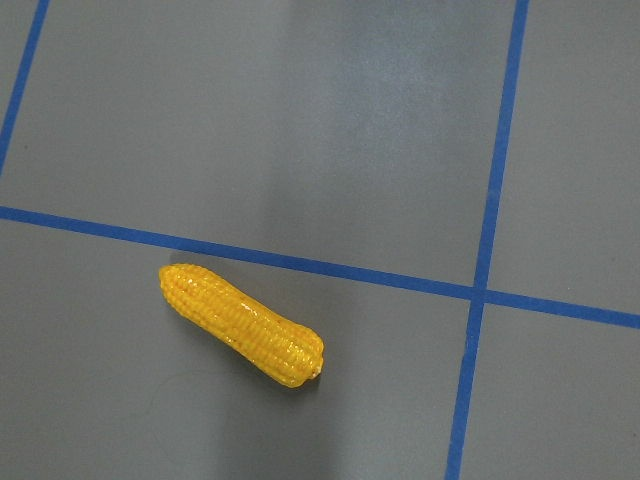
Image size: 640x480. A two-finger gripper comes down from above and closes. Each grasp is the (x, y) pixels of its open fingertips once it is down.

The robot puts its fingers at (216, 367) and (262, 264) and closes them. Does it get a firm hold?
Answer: Yes

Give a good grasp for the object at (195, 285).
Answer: [[222, 350], [261, 284]]

